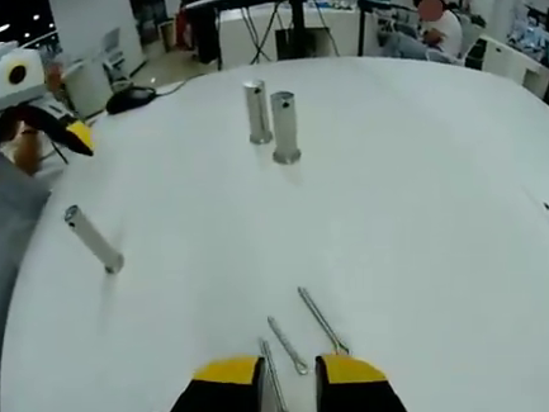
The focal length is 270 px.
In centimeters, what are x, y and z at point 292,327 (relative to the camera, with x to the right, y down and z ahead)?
(1.0, 6.9, 14.1)

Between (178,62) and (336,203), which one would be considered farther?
(178,62)

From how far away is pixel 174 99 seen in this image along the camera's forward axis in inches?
16.38

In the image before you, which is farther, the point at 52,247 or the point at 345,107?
the point at 345,107

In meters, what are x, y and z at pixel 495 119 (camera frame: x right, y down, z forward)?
(0.362, -0.159, 0.320)

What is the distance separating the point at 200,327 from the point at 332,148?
20.0cm

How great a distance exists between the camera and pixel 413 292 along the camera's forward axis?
14.8 cm

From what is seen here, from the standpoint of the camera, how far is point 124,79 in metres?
2.968

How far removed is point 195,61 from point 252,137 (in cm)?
383.6

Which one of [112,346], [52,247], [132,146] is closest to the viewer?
[112,346]

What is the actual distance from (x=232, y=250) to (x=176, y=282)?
0.045 m

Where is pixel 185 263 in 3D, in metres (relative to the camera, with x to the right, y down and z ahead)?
(-0.063, 0.039, 0.180)

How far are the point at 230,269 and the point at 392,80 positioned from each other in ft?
1.400

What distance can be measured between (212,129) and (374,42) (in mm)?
2022

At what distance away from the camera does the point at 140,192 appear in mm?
244

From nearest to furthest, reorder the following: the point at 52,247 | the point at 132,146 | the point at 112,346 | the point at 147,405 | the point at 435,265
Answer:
the point at 147,405
the point at 112,346
the point at 435,265
the point at 52,247
the point at 132,146

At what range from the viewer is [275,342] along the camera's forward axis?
136mm

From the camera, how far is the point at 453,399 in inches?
3.75

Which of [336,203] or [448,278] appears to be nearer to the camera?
[448,278]

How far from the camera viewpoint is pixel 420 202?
0.201 meters

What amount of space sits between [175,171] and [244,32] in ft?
6.406

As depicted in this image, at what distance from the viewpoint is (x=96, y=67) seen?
7.483 feet

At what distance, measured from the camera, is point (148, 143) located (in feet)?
1.027
